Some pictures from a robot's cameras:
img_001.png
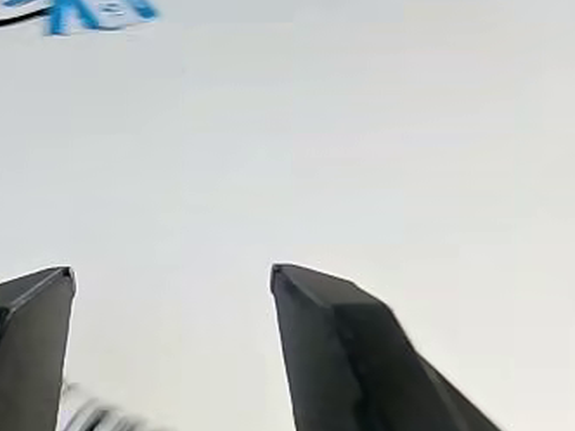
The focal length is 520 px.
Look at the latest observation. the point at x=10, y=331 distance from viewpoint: 7 cm
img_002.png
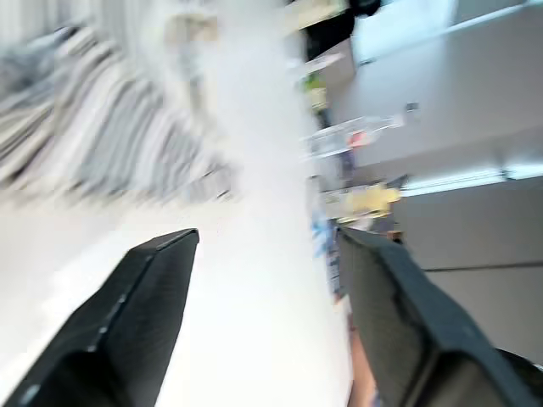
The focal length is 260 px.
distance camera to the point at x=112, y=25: 16 cm
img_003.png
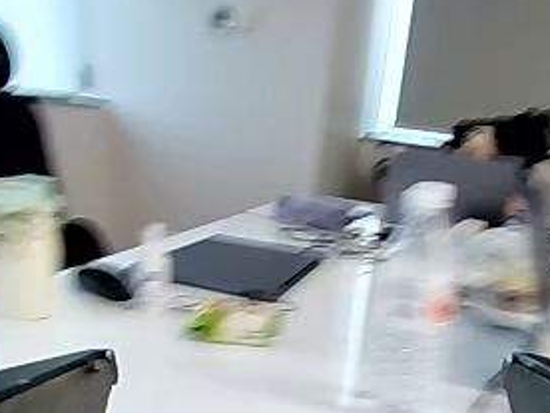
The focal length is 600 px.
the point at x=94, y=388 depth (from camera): 9 cm
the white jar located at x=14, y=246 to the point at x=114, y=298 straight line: 17 cm
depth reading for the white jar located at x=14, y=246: 69 cm
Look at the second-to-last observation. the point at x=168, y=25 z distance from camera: 22 cm
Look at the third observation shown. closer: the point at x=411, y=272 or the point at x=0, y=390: the point at x=0, y=390
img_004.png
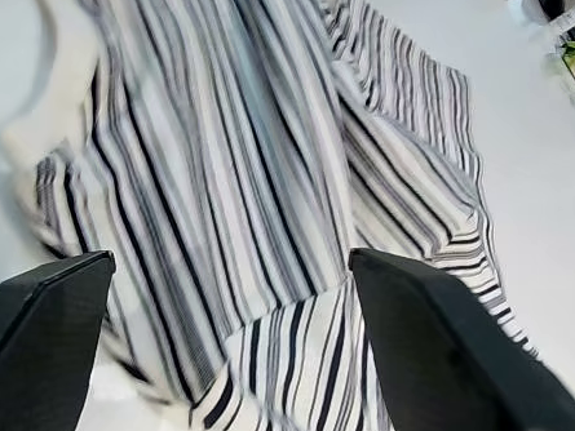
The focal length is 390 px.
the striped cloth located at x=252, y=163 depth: 18 cm
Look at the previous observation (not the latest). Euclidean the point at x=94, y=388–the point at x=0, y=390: 2 cm
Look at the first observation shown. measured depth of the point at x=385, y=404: 6 cm
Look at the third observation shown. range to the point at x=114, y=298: 82 cm
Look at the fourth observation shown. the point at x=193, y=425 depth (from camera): 13 cm
